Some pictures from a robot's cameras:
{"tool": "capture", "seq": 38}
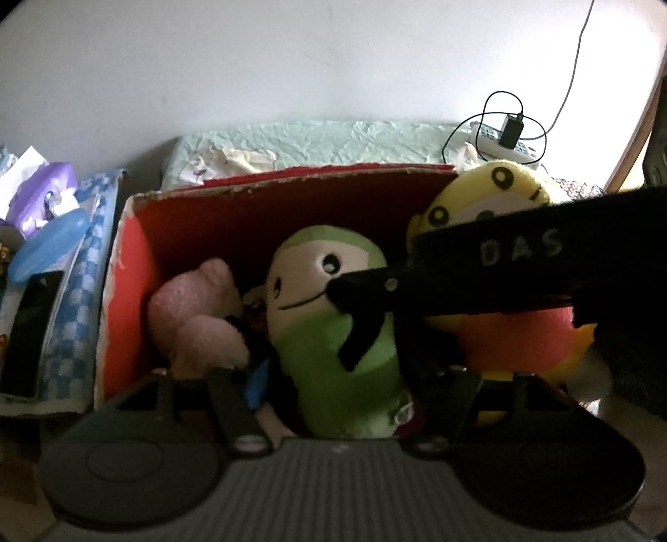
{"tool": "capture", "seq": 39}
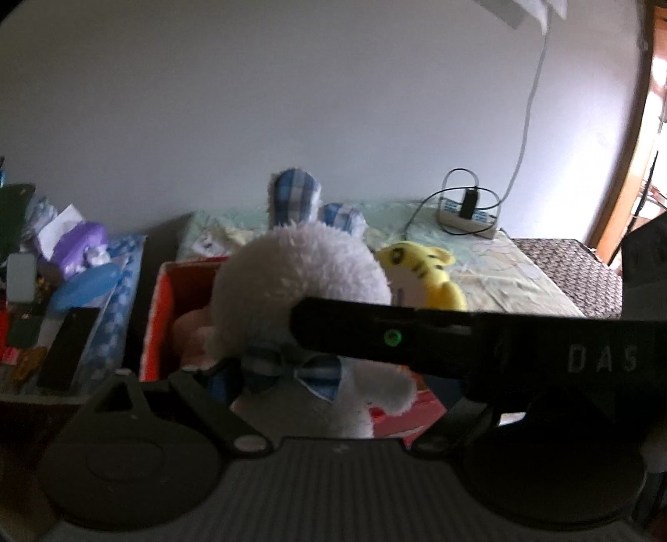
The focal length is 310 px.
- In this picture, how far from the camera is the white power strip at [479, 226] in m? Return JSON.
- {"result_m": 0.698}
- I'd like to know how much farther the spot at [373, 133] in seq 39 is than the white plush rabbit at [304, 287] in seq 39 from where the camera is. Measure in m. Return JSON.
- {"result_m": 0.563}
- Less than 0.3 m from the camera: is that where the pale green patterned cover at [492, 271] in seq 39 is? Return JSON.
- {"result": false}
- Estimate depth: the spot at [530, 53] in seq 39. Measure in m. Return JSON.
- {"result_m": 0.597}
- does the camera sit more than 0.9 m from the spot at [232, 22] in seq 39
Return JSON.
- {"result": false}
